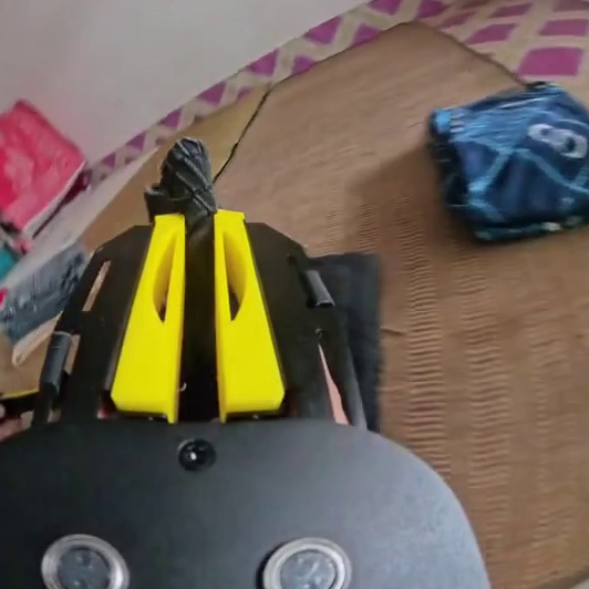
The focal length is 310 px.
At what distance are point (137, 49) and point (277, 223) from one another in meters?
3.267

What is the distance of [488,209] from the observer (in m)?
0.614

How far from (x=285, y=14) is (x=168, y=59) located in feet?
4.657

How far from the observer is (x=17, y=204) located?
2.973m

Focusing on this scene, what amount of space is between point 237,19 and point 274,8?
40.2 cm

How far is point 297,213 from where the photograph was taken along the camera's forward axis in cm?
109.4

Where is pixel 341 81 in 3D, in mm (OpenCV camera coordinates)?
(409, -1421, 1870)

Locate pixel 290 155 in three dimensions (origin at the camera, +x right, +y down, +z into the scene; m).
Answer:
(0.002, -0.668, 1.449)

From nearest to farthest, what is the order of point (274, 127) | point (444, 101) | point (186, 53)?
point (444, 101), point (274, 127), point (186, 53)

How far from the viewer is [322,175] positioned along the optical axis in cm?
119.0

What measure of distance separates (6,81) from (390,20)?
5.408 m

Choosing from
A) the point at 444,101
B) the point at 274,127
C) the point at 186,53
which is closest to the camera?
the point at 444,101

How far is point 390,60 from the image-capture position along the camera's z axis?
1.742m

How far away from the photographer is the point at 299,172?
1.292 metres

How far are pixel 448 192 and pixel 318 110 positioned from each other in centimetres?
130.3

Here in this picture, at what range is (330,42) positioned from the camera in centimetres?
247.7

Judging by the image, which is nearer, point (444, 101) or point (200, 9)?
point (444, 101)

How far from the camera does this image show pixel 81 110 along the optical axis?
309.3cm

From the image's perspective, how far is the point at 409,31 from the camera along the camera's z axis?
199.7 cm

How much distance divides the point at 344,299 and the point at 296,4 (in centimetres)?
307.7

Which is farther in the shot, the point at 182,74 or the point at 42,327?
the point at 182,74

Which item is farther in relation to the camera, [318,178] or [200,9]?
[200,9]

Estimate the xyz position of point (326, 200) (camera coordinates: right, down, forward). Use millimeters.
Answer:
(117, -315, 1070)
